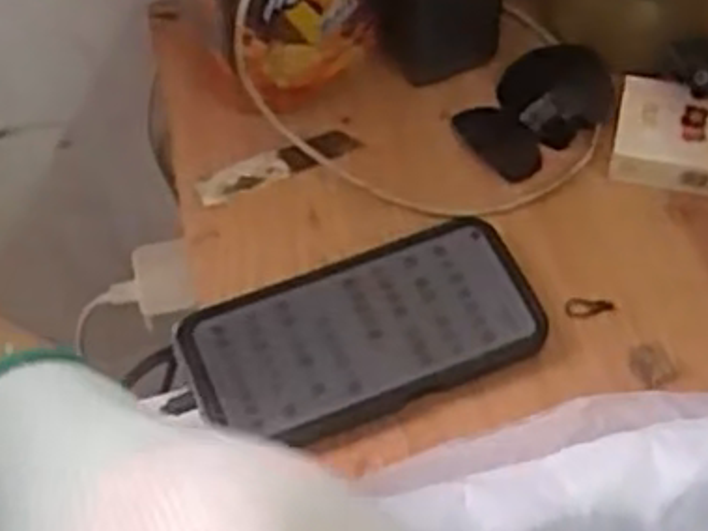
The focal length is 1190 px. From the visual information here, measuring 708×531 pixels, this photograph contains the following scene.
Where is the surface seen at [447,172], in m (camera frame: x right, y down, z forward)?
(0.050, -0.049, 0.630)

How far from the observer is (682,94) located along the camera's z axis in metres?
0.63

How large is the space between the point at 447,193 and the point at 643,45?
0.13 metres

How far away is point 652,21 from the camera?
0.63 meters

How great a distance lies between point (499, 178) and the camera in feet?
2.06

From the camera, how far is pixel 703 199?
614mm

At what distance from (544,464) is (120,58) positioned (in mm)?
474

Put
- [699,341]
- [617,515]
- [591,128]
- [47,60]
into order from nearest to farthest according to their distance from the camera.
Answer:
1. [617,515]
2. [699,341]
3. [591,128]
4. [47,60]

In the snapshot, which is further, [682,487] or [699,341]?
[699,341]

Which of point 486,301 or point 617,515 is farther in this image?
point 486,301

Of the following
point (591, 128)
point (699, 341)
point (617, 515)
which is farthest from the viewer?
point (591, 128)

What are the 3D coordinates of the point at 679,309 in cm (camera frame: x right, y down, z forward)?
(16.1, 2.2, 58.1)

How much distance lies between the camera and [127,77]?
78.9cm

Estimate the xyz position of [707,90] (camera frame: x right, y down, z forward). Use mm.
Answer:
(187, -92, 627)

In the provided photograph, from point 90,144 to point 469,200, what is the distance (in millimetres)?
320

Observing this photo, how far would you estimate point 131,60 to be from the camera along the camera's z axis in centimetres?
77.6

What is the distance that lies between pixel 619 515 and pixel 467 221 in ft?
0.79

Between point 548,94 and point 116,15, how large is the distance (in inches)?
10.57

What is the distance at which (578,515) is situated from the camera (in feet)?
1.27

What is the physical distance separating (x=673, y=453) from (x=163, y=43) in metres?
0.42

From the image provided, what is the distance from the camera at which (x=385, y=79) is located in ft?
2.20

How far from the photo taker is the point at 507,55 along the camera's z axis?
0.67 metres
